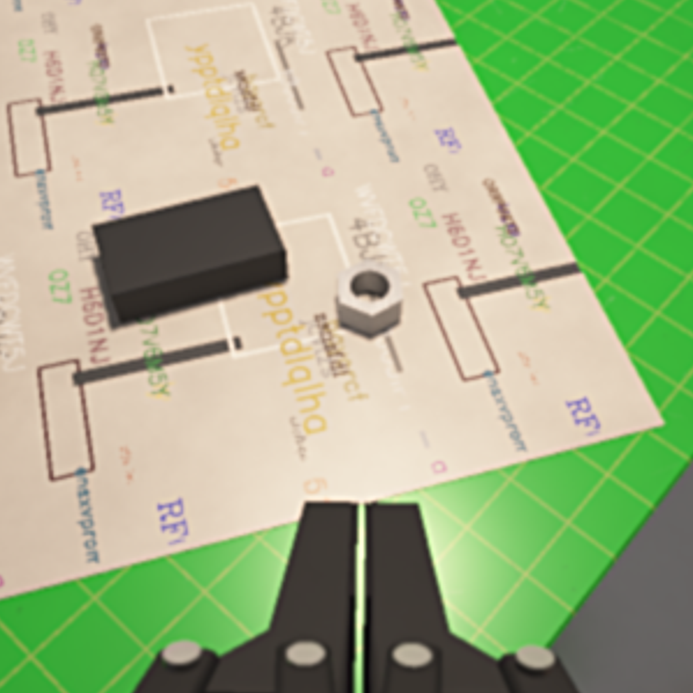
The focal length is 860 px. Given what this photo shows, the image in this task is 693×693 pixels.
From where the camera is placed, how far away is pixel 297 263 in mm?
471

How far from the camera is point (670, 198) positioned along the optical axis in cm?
50.0

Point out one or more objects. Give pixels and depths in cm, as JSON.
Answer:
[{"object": "nut", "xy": [369, 281], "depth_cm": 45.3}, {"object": "box", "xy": [191, 253], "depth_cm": 44.4}]

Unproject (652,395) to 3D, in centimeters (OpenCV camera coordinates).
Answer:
(15.3, 2.5, 42.2)

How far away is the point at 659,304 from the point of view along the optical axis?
1.493ft

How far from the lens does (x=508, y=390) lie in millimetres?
423

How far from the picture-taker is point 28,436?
0.41 meters

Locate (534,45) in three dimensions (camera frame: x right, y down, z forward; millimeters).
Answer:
(126, -199, 581)

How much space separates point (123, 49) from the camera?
57.4 cm

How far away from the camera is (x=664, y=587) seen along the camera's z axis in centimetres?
110.7

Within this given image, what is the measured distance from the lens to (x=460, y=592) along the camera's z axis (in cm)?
36.5
